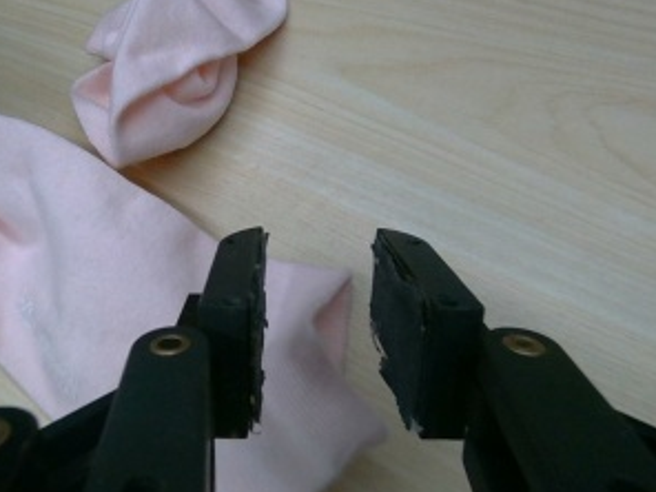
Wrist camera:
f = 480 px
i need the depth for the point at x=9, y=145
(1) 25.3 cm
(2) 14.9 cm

(2) 14.9 cm

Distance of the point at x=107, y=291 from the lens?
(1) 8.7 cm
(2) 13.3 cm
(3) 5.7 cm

(2) 13.3 cm

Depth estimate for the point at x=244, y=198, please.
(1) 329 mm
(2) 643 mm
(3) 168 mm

(3) 168 mm

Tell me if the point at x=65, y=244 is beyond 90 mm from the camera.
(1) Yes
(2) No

(1) Yes

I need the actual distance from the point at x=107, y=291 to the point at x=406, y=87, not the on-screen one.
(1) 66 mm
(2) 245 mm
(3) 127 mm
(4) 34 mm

(3) 127 mm

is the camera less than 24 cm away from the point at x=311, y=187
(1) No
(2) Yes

(2) Yes

